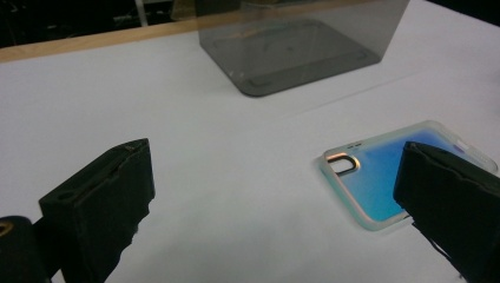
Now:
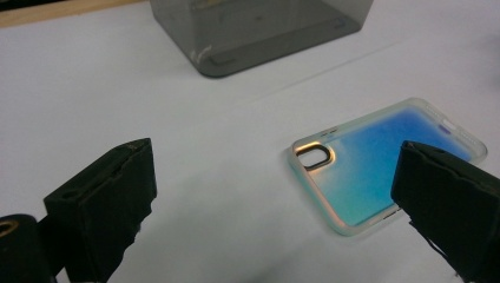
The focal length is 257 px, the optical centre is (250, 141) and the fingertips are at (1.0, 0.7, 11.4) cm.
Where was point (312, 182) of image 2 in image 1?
[343, 185]
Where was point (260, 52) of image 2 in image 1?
[292, 77]
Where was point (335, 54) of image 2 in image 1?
[358, 81]
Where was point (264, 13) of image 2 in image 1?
[295, 45]
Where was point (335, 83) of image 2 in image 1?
[359, 105]
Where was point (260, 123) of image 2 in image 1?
[294, 135]
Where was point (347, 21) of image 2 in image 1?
[368, 54]
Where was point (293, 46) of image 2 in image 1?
[320, 73]
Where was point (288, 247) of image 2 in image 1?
[316, 240]
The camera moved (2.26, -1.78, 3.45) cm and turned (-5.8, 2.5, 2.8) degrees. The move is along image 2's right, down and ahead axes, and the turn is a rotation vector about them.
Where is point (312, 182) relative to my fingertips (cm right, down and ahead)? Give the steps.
In image 1: (343, 185)
Lens distortion: small
Without the rotation = (343, 185) rotated by (5.8, -2.5, -2.8) degrees = (331, 154)
Shift in y = 154 - 182 = -28 px
Pixels from centre = 154 - 141 = 13 px
Depth = (focal length · move down - pixels from centre · move ahead) / shift = (257 · (-1.78) - 13 · 3.45) / (-28) = (-457.46 - 44.85) / (-28) = -502.31 / (-28) = 17.9 cm
Right of the camera = (x - centre x) · depth / focal length = (312 - 250) · 17.9 / 257 = 4.3 cm
Down from the camera = (y - centre y) · depth / focal length = (182 - 141) · 17.9 / 257 = 2.9 cm
From the fingertips = (right, down, depth) - fingertips = (4.3, 2.9, 17.9) - (1.0, 0.7, 11.4) = (3.3, 2.2, 6.5) cm
If I closed now, would that point be between the fingertips? no
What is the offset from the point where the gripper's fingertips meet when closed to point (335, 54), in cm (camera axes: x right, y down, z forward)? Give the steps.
In image 1: (358, 81)
Lens distortion: small
Without the rotation = (358, 81) rotated by (5.8, -2.5, -2.8) degrees = (344, 49)
Shift in x = 344 - 335 = 9 px, too small to triangulate
Estimated depth ≈ 28.5 cm
Right of the camera = (x - centre x) · depth / focal length = (335 - 250) · 28.5 / 257 = 9.4 cm
Down from the camera = (y - centre y) · depth / focal length = (54 - 141) · 28.5 / 257 = -9.6 cm
From the fingertips = (right, down, depth) - fingertips = (9.4, -9.6, 28.5) - (1.0, 0.7, 11.4) = (8.4, -10.3, 17.1) cm
If I closed now, would that point be between the fingertips? no
